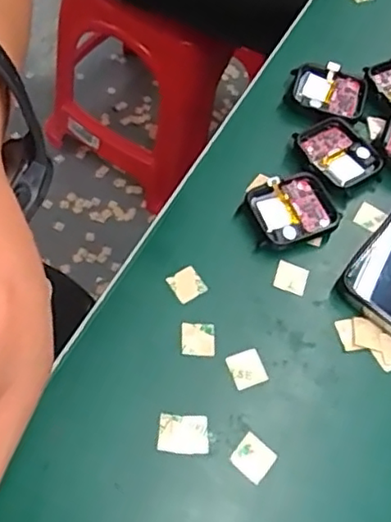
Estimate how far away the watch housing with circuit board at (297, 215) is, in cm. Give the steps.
Opposite edges: (255, 226), (326, 190)
Real span ≈ 4.2 cm
Span in the image = √((326 - 255)² + (226 - 190)²) = 80 px
Focal length ≈ 620 px
Distance = focal length · real span / span in the image = 620 · 4.2 / 80 = 32.5 cm
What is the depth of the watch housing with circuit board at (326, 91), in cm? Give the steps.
Opposite edges: (291, 79), (365, 97)
Real span ≈ 4.5 cm
Span in the image = √((365 - 291)² + (97 - 79)²) = 76 px
Distance = focal length · real span / span in the image = 620 · 4.5 / 76 = 36.7 cm
